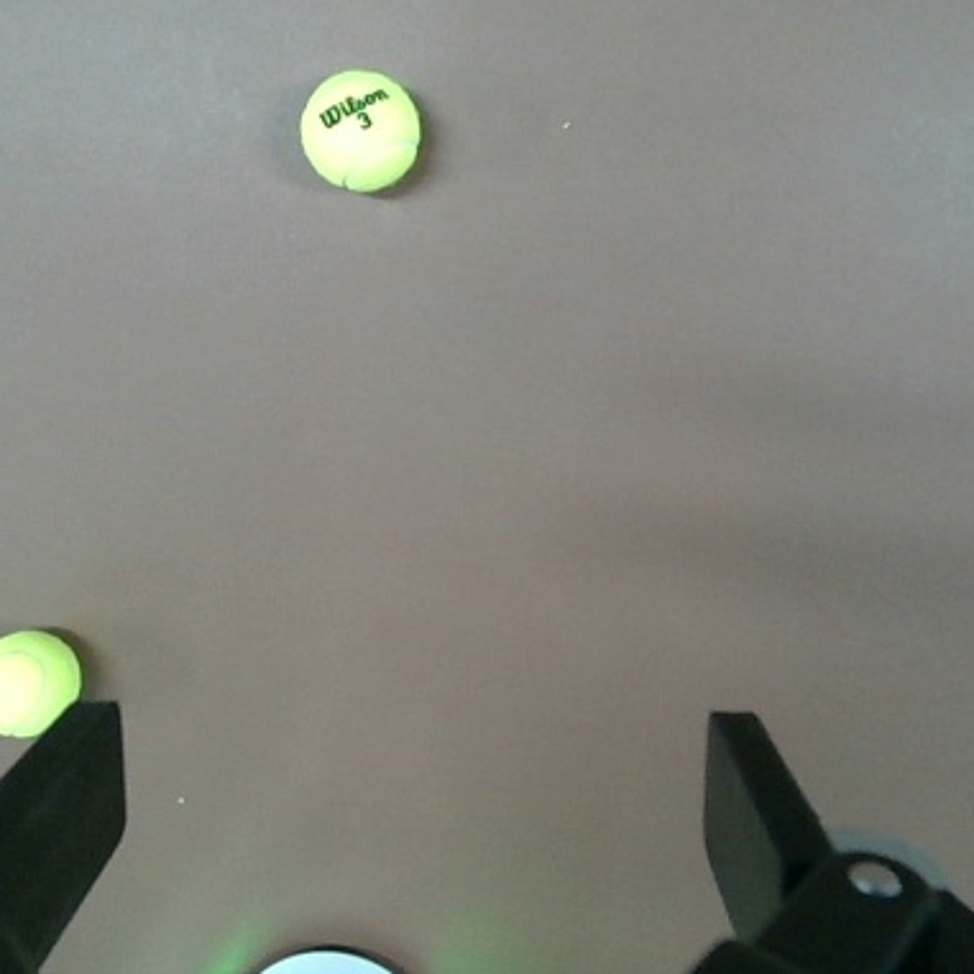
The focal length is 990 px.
Is the tennis ball at (359, 123) left or right of the robot hand? left
Looking through the gripper camera, what's the vertical distance between the gripper's aim line and the tennis ball at (359, 123) in cm? Roughly is fine. 18 up
Is the tennis ball at (359, 123) beyond where the jaws end up after a 81 centimeters advance along their pointing direction? Reply YES or NO. NO
